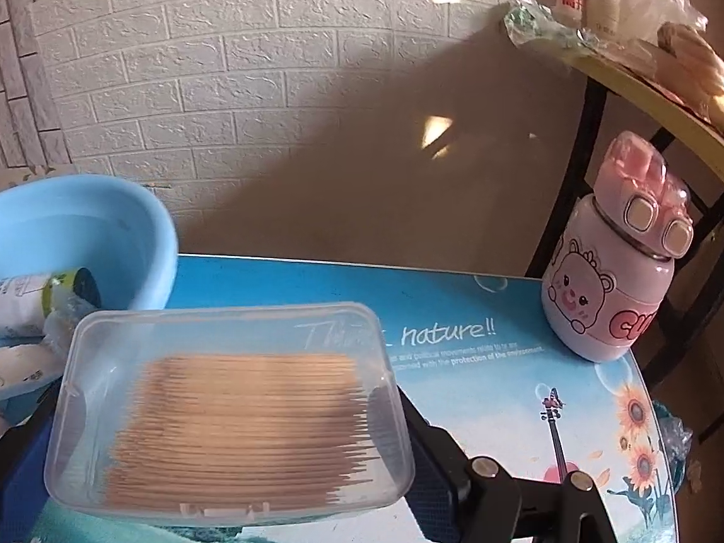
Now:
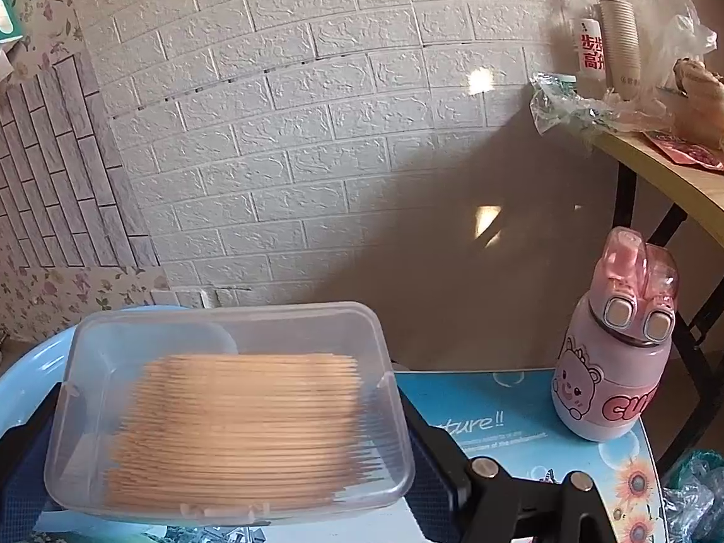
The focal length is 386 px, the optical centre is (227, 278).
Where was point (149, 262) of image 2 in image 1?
[60, 159]
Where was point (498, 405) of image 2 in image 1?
[487, 312]
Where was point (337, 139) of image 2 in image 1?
[282, 27]
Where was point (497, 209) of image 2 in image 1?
[448, 122]
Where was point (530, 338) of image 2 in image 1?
[469, 261]
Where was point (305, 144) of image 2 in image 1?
[245, 30]
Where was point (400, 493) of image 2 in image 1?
on the gripper
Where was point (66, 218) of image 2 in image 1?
out of view
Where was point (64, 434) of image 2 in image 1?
on the gripper
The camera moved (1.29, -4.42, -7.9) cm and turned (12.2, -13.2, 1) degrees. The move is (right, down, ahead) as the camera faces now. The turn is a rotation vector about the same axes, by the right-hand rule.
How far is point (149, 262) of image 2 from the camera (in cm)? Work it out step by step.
Same point in image 1: (60, 159)
Lens distortion: too large to triangulate
Estimated depth ≈ 102.1 cm
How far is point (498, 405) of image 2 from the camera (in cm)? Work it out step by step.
Same point in image 1: (487, 312)
Lens distortion: too large to triangulate
Estimated depth ≈ 26.7 cm
